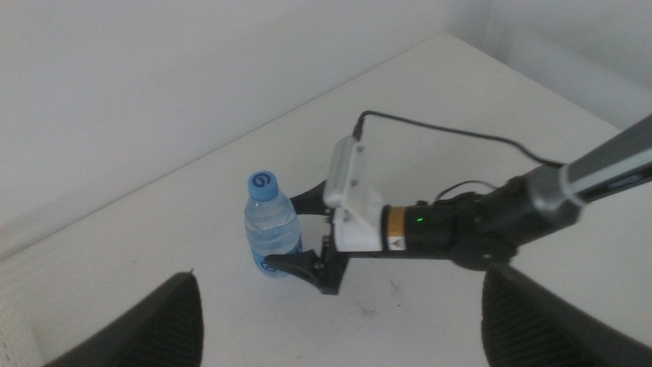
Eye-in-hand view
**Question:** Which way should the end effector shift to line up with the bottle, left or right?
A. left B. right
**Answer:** A

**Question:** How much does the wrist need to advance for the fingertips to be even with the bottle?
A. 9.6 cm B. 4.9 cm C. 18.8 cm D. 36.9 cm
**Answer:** D

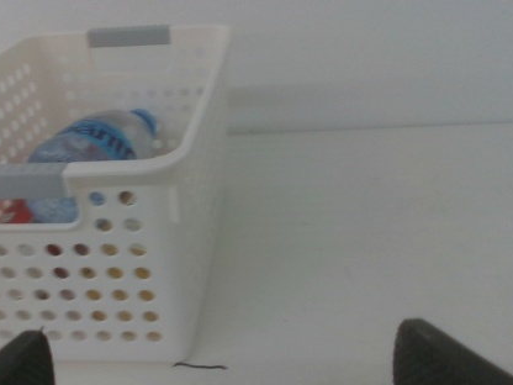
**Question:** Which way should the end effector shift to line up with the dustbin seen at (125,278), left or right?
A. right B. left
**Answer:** B

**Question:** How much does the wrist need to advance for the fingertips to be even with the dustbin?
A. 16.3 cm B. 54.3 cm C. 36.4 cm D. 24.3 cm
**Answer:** A

